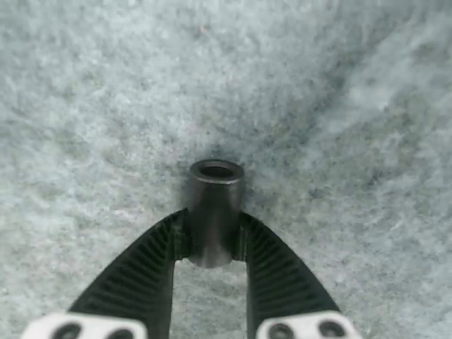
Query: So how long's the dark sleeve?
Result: roughly 3.9 centimetres
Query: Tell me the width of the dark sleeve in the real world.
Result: roughly 1.7 centimetres
